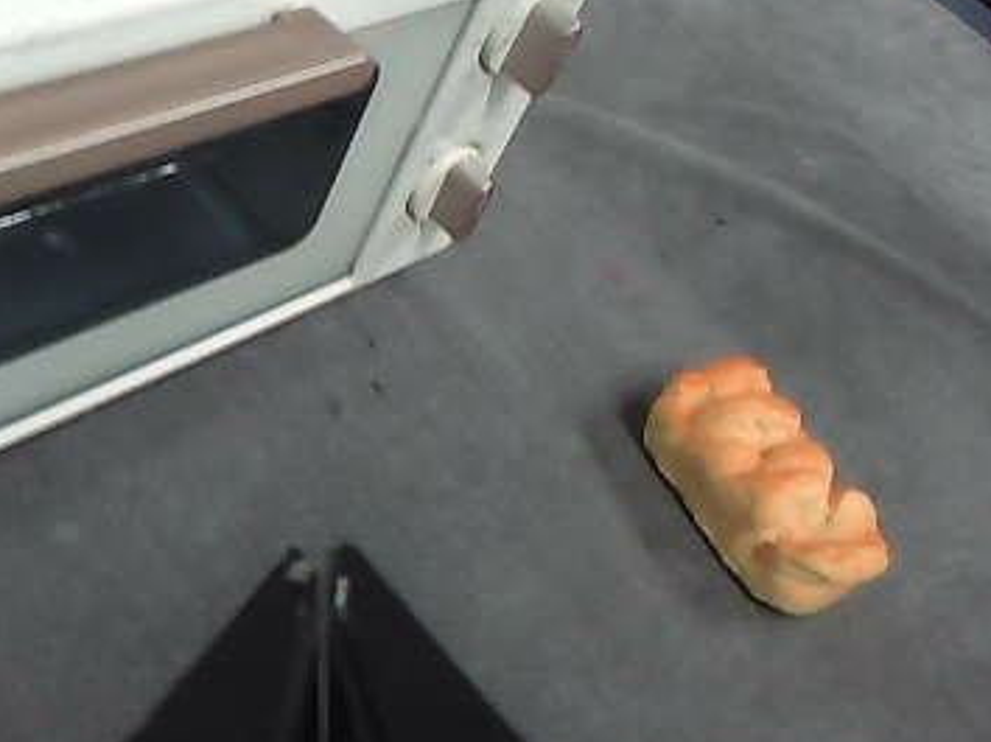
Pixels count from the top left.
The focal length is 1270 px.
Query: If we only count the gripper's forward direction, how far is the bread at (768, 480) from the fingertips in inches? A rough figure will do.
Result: About 13 inches.
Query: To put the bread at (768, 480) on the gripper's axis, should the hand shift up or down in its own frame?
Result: Down.
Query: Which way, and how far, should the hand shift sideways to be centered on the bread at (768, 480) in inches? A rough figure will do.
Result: Right 7 inches.
